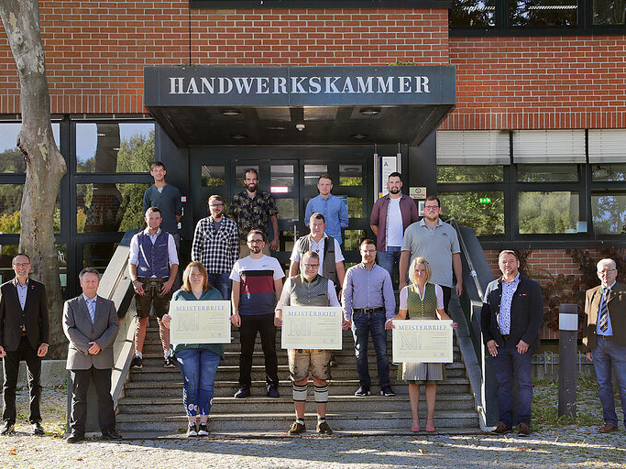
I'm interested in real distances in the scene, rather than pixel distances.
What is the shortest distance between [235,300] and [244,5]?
600 cm

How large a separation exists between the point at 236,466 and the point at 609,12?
1069 cm

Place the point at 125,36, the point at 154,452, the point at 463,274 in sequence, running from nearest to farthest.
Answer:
the point at 154,452 → the point at 463,274 → the point at 125,36

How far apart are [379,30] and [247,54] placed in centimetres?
218

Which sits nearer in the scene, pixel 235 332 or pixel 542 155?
pixel 235 332

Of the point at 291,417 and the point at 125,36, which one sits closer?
the point at 291,417

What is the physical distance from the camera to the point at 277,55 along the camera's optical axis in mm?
12574

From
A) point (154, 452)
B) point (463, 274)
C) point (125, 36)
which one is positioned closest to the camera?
point (154, 452)

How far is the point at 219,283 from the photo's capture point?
9.40 m

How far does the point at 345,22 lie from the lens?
12599 mm

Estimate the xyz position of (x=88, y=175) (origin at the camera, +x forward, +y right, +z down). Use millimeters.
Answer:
(12652, -3656, -962)

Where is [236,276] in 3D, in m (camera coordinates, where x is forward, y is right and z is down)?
(8.59, -0.84, 0.46)

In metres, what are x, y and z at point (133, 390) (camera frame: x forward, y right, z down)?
(8.91, -2.06, 1.79)

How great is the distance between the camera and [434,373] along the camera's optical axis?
26.0ft

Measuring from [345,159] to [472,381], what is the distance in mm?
5235

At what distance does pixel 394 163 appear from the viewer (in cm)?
1281

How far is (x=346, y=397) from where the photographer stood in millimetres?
8662

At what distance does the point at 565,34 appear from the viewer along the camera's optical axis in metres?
13.4

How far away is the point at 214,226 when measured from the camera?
9.37 m

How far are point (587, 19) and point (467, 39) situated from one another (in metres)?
2.10

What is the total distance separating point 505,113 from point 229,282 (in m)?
6.43

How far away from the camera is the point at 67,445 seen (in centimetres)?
765
